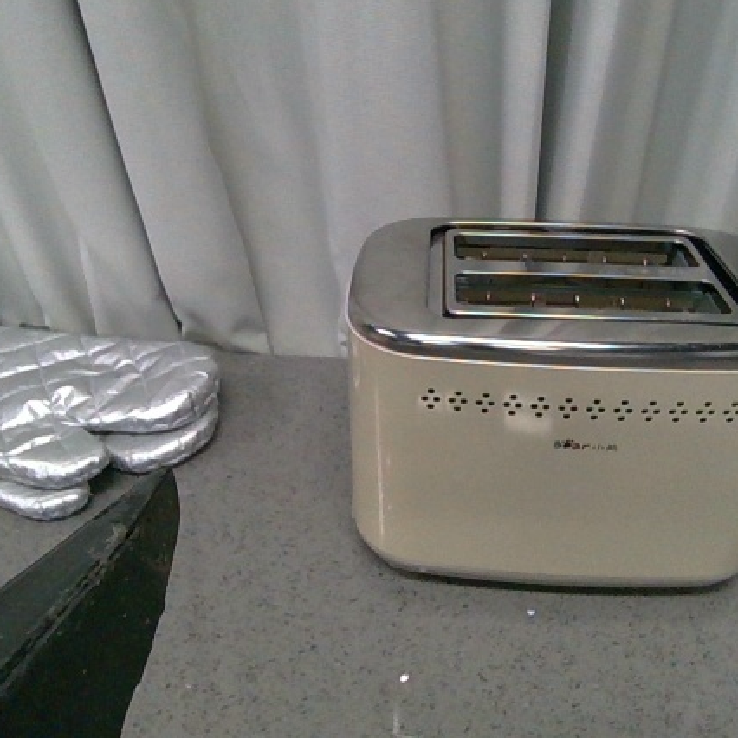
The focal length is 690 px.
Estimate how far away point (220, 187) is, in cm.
56.8
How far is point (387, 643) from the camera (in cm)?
38.8
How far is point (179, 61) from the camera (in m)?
0.503
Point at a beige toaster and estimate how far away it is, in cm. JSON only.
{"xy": [576, 392], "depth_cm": 33.1}
